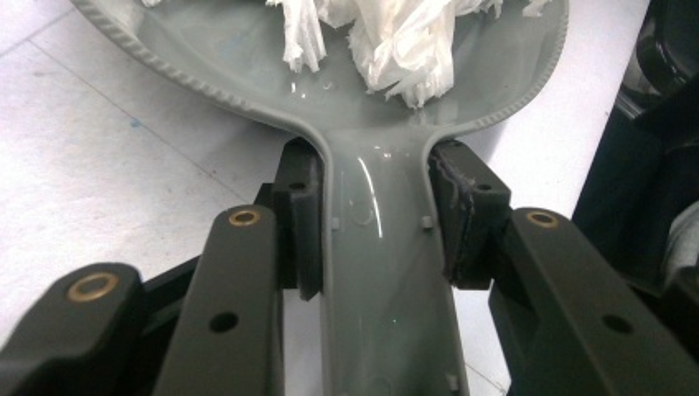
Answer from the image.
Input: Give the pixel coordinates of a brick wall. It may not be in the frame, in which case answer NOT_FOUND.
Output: NOT_FOUND
Input: Point to the dustpan. It may not be in the frame, in which case answer NOT_FOUND.
Output: (363, 155)
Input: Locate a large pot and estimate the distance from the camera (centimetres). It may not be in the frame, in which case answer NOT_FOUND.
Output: NOT_FOUND
